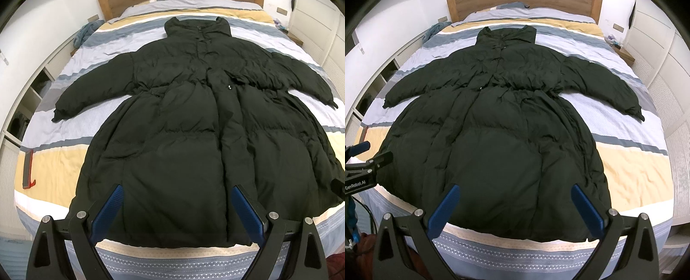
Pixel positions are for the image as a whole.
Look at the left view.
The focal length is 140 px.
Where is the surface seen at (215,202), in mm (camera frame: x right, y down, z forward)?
(56, 83, 167)

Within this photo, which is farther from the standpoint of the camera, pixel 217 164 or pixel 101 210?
pixel 217 164

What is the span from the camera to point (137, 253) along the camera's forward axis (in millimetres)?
183

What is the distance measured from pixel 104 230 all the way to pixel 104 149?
8.95 inches

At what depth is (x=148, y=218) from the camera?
172 mm

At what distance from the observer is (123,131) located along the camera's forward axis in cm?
25.8

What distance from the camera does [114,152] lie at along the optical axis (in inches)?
9.53

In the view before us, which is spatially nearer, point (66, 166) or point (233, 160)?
point (233, 160)

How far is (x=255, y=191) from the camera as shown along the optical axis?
0.16 meters

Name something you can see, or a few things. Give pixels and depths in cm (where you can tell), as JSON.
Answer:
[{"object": "striped bed", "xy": [50, 164]}, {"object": "blue cloth", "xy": [83, 33]}, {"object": "long black puffer coat", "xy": [185, 138], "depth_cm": 22.2}]

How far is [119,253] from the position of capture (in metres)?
0.19

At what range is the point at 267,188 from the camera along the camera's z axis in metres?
0.16

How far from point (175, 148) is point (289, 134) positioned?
0.718 feet

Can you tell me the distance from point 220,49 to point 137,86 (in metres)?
0.32

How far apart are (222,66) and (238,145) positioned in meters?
0.29

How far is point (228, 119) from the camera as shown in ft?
0.72

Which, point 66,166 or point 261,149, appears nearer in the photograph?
point 261,149

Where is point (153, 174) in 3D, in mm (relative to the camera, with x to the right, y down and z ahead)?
(-28, 50, 201)
